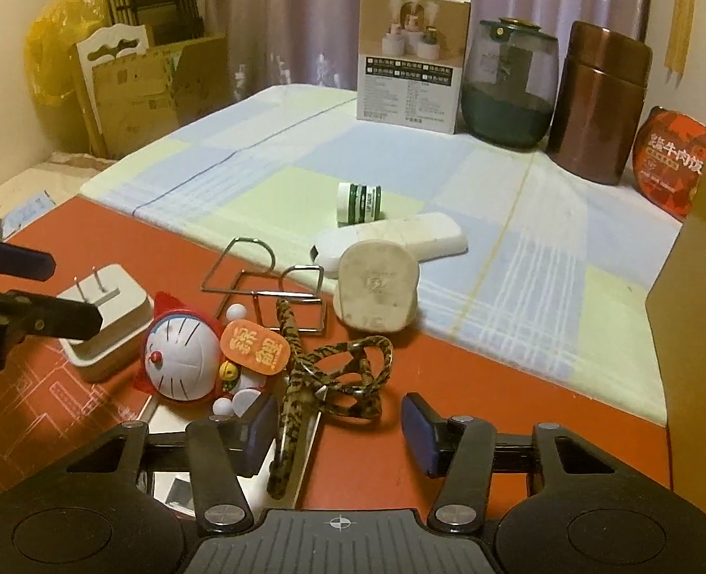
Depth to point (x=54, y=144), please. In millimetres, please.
1207 mm
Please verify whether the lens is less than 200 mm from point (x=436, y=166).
no
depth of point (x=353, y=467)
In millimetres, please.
164 mm
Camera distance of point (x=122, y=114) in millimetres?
1011 mm
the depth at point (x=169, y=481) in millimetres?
141 mm
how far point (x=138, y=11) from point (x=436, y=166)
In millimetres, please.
1664 mm
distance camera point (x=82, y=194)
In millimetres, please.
360 mm
